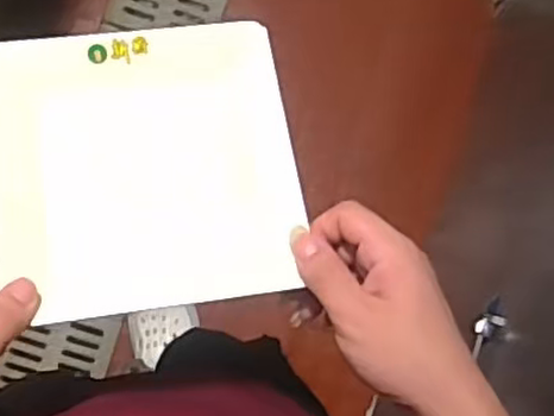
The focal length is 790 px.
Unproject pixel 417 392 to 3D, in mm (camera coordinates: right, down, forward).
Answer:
(76, 100, 427)

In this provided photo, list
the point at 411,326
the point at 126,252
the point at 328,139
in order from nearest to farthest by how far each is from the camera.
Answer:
the point at 411,326 → the point at 126,252 → the point at 328,139

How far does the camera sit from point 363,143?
1.549 m

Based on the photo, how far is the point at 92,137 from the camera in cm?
50.0

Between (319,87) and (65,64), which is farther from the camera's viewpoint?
(319,87)

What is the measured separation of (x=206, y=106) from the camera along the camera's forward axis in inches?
20.25

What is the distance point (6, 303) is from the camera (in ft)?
1.385

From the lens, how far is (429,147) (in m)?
1.502

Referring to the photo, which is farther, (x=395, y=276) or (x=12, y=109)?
(x=12, y=109)

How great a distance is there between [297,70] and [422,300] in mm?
1187

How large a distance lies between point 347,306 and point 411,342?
1.57 inches

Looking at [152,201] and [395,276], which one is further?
[152,201]

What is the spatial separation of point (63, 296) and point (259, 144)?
0.508 feet

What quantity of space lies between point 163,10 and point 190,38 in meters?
1.022

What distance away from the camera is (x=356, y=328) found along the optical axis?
1.425ft

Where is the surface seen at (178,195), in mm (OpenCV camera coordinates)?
(-62, -8, 498)

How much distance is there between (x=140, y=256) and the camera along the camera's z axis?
478 millimetres

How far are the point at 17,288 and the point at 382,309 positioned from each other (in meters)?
0.203

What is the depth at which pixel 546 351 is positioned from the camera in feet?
3.080

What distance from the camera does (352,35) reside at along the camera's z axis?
5.145 feet

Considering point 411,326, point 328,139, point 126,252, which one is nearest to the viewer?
point 411,326

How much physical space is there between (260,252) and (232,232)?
23 mm

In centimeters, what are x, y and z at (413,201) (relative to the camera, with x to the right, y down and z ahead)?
(25.7, -1.2, 150.7)
